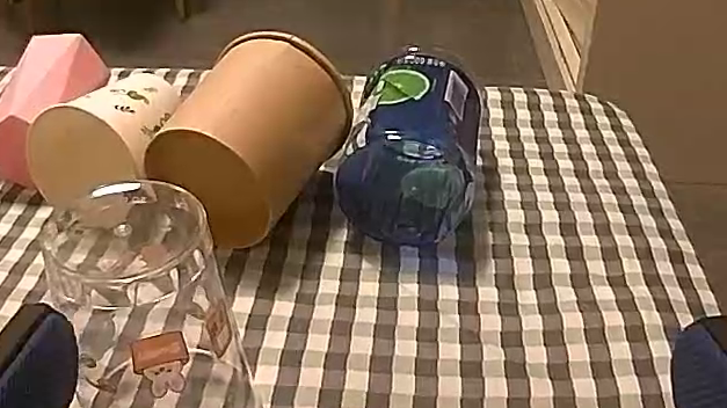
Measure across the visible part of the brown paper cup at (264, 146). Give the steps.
Real size ≈ 7.2 cm
Opposite edges: (194, 89), (307, 181)
Size in the image = sqrt((307 - 194)^2 + (181 - 89)^2) = 146 px
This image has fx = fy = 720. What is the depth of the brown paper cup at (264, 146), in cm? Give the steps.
Depth = focal length * real size / size in the image = 720 * 7.2 / 146 = 35.5 cm
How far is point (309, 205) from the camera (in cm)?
38.8
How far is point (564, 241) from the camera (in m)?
0.36
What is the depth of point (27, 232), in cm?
35.5
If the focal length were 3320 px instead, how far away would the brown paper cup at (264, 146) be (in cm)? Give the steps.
Depth = focal length * real size / size in the image = 3320 * 7.2 / 146 = 163.7 cm
